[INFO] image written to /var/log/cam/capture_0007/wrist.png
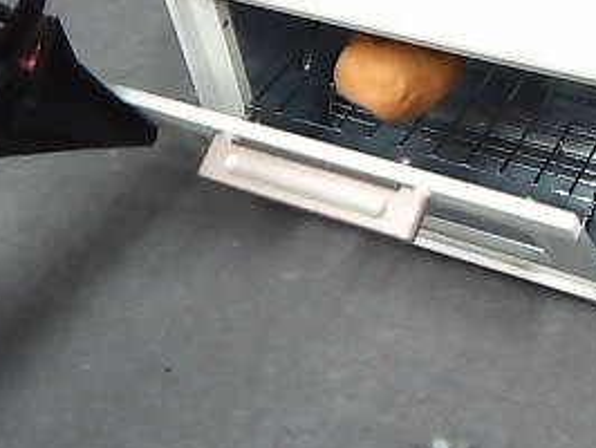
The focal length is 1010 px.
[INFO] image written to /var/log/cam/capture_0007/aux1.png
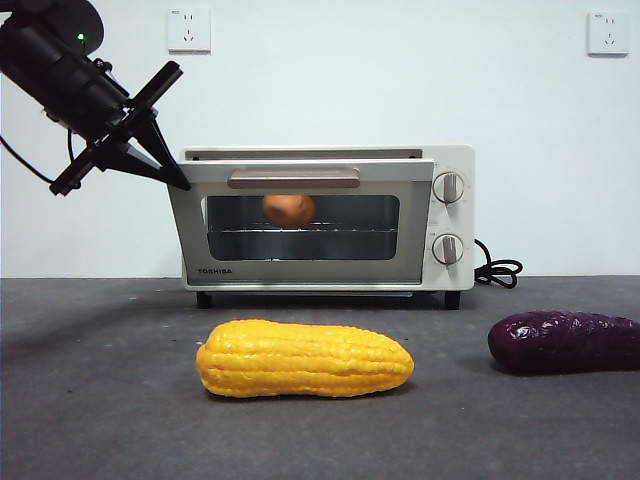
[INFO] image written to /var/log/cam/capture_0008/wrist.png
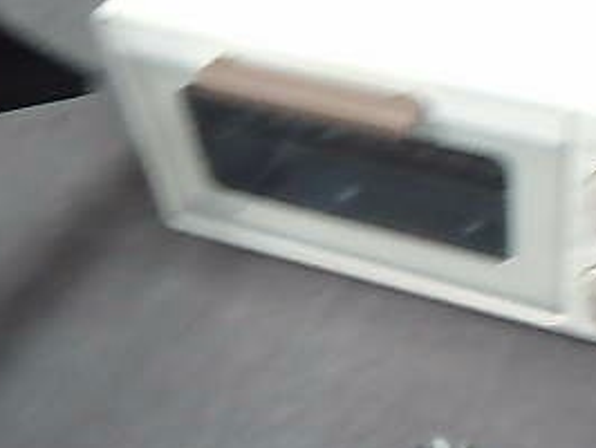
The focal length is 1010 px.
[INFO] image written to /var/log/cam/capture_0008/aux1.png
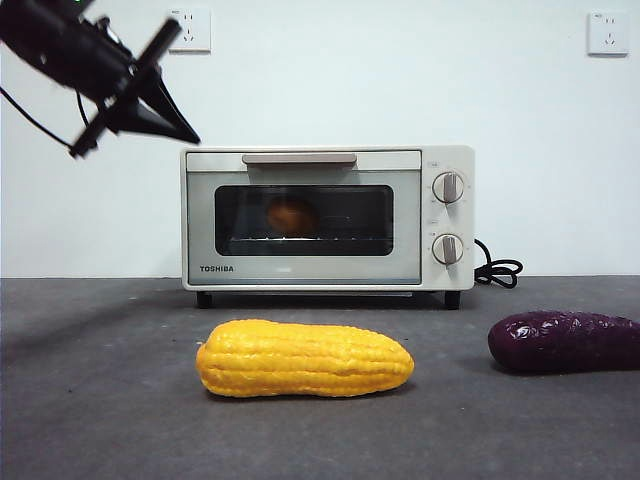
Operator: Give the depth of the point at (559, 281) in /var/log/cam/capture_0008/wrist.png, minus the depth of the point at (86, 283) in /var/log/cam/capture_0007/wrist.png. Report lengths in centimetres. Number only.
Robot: -14.6
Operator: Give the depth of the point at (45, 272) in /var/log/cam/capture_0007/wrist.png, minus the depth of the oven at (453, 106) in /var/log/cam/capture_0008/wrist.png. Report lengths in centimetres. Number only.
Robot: 21.2
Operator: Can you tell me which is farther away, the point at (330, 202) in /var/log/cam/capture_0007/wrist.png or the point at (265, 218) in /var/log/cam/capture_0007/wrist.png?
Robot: point at (265, 218) in /var/log/cam/capture_0007/wrist.png
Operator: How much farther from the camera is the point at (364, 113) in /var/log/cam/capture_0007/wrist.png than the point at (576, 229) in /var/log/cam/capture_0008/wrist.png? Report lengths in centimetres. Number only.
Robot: 12.2
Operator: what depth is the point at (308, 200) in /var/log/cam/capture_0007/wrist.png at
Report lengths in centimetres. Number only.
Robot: 64.9
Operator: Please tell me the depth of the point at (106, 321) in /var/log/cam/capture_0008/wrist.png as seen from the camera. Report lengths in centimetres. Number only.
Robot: 73.0
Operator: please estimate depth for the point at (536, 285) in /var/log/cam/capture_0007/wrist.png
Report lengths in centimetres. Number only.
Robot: 67.3
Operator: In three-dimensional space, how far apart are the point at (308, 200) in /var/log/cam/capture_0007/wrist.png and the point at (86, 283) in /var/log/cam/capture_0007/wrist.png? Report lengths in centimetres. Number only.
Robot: 19.0
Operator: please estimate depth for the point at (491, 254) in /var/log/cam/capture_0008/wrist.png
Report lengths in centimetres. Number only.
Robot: 61.4
